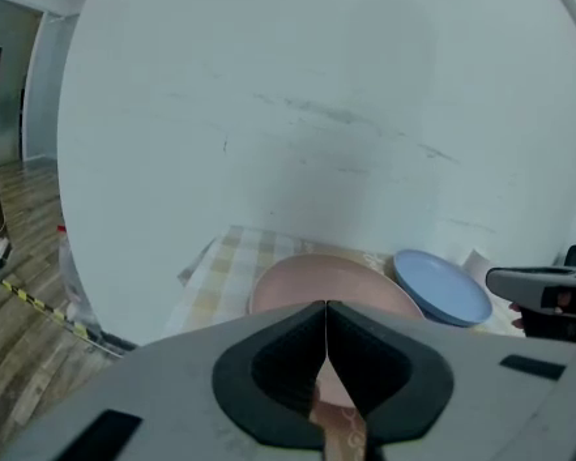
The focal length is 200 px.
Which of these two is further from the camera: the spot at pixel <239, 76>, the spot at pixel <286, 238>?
the spot at pixel <286, 238>
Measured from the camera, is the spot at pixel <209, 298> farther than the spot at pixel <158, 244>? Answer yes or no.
no
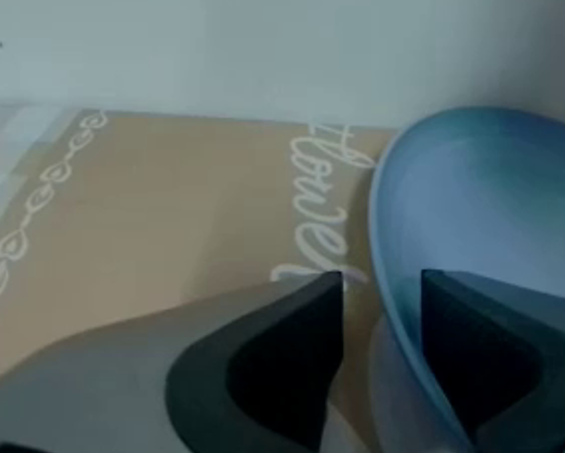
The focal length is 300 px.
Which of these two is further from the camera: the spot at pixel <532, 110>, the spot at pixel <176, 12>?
the spot at pixel <532, 110>
